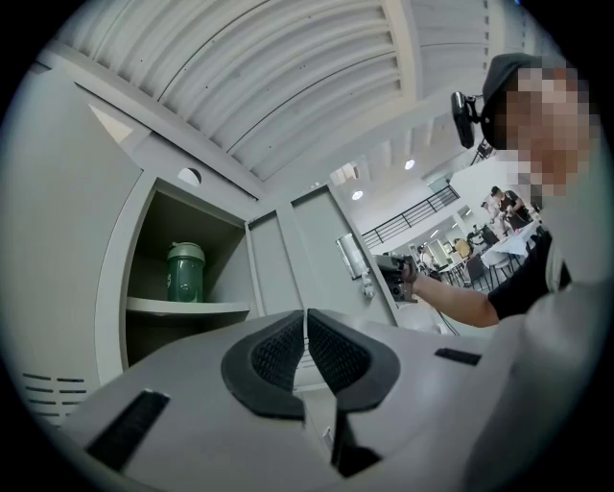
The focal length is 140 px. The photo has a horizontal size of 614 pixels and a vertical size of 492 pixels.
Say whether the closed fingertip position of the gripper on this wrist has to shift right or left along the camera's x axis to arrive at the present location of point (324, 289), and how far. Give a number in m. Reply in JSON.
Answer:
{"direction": "right", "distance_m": 0.029}

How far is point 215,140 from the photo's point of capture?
3.128 feet

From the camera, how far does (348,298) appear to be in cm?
25.6

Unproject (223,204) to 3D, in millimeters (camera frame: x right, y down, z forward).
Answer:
(-207, -99, 328)

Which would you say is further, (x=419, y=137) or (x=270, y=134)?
(x=419, y=137)

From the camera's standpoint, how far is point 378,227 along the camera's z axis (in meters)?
6.22

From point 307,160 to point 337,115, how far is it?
1.723 ft

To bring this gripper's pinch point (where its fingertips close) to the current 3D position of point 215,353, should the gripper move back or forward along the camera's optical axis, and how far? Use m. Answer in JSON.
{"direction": "back", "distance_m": 0.057}

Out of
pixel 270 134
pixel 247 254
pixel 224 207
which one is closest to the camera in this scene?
pixel 224 207

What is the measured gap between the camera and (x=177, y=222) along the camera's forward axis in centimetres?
28.4

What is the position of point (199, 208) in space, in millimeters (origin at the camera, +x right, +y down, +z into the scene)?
(-247, -82, 286)

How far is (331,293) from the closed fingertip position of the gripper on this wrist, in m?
0.17

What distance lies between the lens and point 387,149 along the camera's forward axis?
160.22 inches

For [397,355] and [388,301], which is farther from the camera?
[388,301]

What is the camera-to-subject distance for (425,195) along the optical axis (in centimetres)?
531.9

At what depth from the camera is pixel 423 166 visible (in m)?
4.86

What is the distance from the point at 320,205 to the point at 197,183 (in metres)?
0.33

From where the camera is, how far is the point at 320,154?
1.24 m

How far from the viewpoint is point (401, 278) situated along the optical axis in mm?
314

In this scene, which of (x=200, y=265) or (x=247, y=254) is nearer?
(x=200, y=265)

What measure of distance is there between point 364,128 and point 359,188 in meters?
4.91

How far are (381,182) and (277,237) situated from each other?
6565 millimetres

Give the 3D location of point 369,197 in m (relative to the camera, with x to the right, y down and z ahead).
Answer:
(2.910, -2.097, 6.100)

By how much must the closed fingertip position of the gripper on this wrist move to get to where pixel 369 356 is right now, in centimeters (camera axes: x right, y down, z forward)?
(2.1, -0.2, -5.7)

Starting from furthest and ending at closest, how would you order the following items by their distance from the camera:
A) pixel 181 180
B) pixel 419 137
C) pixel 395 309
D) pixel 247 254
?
pixel 419 137 > pixel 247 254 > pixel 181 180 > pixel 395 309

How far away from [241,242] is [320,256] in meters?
0.25

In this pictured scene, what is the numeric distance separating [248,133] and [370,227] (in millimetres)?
6386
